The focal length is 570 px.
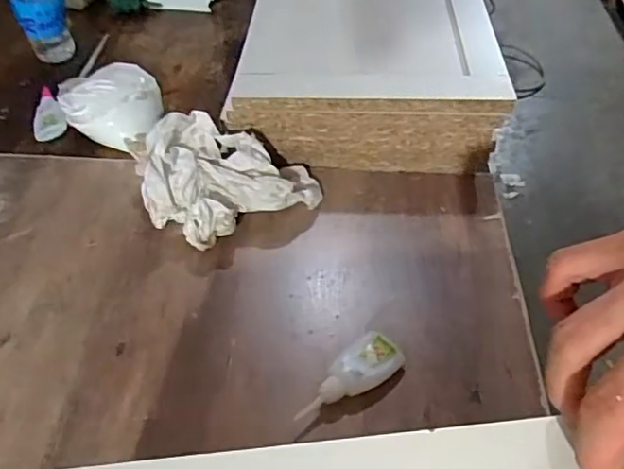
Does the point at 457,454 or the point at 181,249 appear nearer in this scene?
the point at 457,454

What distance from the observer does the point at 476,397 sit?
43.8 cm

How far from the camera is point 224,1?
89.9 cm

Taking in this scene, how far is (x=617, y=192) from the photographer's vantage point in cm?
206.6

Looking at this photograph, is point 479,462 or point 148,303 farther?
point 148,303

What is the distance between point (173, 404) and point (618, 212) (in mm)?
2053

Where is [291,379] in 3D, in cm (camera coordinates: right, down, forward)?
(-1.6, 11.8, 46.3)

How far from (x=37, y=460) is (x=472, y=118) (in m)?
0.484

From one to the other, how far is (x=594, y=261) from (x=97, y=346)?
0.380 meters

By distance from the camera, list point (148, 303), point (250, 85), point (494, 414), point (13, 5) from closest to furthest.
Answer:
point (494, 414), point (148, 303), point (13, 5), point (250, 85)

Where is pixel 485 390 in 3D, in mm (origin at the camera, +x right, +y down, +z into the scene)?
(134, 120, 441)

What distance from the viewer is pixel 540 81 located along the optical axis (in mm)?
2644

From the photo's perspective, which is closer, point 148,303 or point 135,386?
point 135,386

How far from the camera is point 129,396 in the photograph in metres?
0.438

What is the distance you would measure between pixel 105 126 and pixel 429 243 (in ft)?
1.246

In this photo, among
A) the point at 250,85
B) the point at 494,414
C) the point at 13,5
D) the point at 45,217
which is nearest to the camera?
the point at 494,414

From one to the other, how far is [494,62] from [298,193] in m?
0.619

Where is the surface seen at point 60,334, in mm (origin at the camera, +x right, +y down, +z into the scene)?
(-212, 84, 482)

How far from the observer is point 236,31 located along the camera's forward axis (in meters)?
0.910

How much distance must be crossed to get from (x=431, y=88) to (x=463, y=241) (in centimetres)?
54.4

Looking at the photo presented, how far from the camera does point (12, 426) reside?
0.430 meters

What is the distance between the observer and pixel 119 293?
1.666ft

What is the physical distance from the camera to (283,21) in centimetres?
85.0
